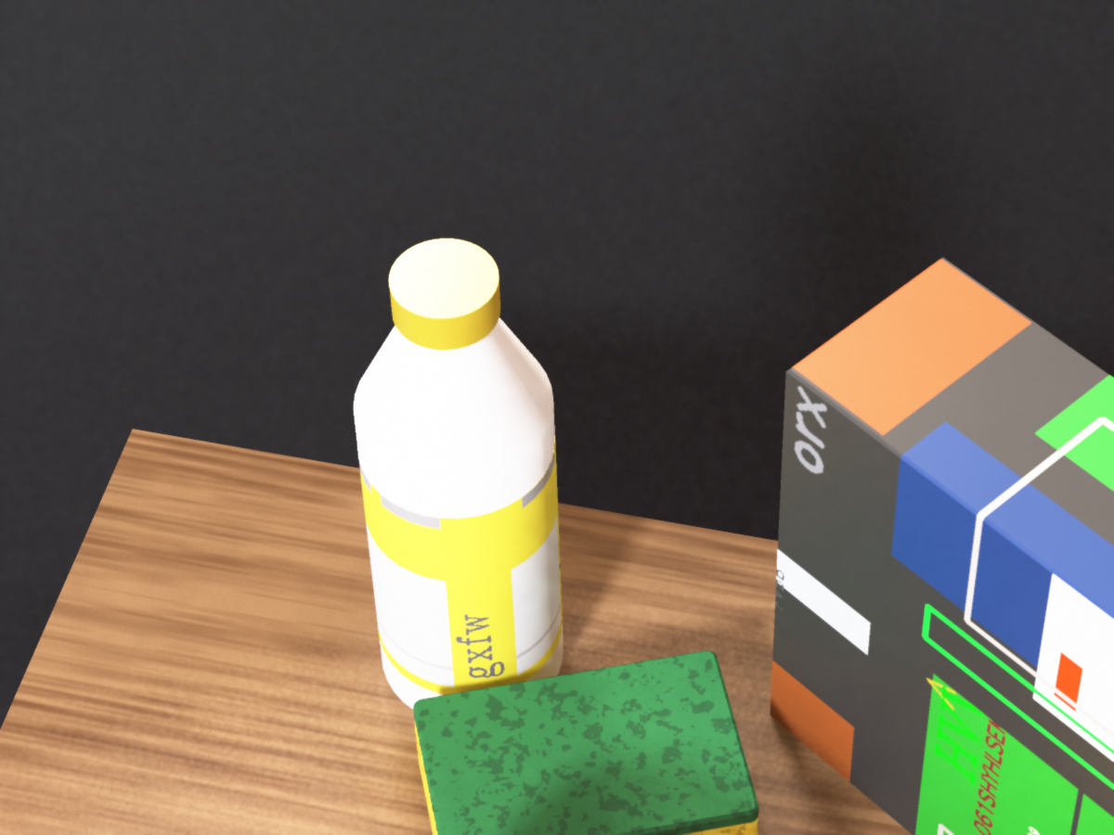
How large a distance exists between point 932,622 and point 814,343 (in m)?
0.527

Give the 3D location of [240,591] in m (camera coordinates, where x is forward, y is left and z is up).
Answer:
(0.986, 0.101, -0.056)

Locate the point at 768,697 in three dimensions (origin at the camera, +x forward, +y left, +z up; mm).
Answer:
(954, -66, -87)

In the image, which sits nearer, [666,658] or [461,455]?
[461,455]

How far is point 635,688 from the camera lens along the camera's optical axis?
0.920 meters

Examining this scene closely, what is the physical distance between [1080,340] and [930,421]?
0.604 meters

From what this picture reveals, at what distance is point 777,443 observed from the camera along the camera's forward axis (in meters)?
1.406

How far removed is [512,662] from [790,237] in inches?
16.48

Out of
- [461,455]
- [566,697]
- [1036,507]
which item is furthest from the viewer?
[566,697]

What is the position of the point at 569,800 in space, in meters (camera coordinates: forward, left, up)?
(0.894, -0.004, -0.111)

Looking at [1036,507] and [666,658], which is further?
[666,658]

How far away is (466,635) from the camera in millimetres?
914

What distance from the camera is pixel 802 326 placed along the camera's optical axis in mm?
1349

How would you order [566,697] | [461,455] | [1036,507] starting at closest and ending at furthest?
[1036,507] → [461,455] → [566,697]

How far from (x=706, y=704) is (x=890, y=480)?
128 millimetres

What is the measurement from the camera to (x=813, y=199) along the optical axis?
1.291 meters

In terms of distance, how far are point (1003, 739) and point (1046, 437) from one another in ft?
0.299

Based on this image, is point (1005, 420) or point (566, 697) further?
point (566, 697)

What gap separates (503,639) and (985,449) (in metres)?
0.181

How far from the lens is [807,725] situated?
93.2cm

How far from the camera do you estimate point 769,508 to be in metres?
1.441

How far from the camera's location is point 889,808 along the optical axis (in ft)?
3.019

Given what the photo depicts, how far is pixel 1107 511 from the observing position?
79.2 cm
